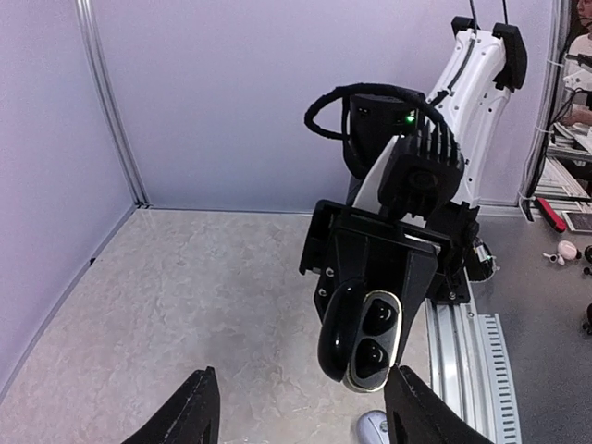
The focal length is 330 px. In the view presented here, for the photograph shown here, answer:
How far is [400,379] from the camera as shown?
0.082 metres

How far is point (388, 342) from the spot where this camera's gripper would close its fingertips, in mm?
66

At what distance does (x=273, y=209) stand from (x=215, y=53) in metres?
0.407

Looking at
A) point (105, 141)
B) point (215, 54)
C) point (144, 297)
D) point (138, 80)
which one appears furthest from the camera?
point (105, 141)

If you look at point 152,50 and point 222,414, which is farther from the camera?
point 152,50

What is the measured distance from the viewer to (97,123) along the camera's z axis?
0.683m

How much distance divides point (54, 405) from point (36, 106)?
56.8cm

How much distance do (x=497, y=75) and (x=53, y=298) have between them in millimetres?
910

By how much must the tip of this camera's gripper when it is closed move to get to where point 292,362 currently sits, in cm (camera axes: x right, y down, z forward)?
(-0.7, 15.2, 35.3)

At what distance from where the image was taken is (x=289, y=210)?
82.4cm

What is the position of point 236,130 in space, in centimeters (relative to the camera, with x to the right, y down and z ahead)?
(-13.8, -20.8, 71.5)

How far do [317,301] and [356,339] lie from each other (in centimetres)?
7.5

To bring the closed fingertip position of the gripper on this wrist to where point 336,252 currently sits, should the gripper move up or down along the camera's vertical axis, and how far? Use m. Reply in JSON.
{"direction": "up", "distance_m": 0.033}

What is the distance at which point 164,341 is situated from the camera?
0.484 metres

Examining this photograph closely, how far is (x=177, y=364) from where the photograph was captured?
450mm

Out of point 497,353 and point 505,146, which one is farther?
point 505,146

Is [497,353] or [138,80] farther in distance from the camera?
[138,80]

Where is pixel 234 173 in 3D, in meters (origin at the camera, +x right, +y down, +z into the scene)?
(-0.153, -0.120, 0.788)

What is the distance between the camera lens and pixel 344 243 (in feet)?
0.623

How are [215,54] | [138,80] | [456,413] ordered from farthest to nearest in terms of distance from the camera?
[138,80], [215,54], [456,413]

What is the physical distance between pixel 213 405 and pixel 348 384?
0.232ft

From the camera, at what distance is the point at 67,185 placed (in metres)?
0.612

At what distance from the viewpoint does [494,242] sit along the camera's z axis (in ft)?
1.951

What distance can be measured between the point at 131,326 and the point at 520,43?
0.742 m

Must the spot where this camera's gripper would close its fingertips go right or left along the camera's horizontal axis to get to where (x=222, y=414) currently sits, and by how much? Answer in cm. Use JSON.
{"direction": "left", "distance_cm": 10.3}

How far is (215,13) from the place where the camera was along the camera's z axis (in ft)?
1.817

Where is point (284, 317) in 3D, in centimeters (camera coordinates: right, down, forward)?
(-2.0, 15.3, 51.3)
